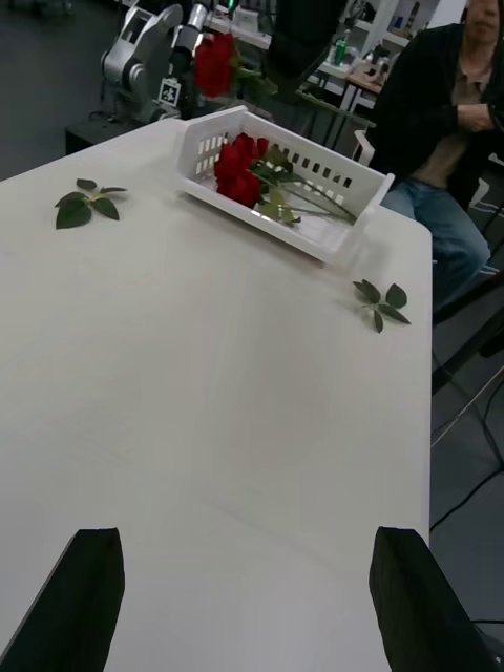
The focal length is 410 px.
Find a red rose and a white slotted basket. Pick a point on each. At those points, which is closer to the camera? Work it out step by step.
Red rose: at (214, 70), depth: about 63.8 cm
White slotted basket: at (198, 148), depth: about 78.2 cm
Comparison: 63.8 < 78.2
Answer: red rose
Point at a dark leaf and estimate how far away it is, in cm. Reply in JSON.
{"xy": [104, 206], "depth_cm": 67.1}
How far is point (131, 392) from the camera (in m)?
0.438
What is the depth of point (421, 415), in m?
0.538
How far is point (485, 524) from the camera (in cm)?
138.1
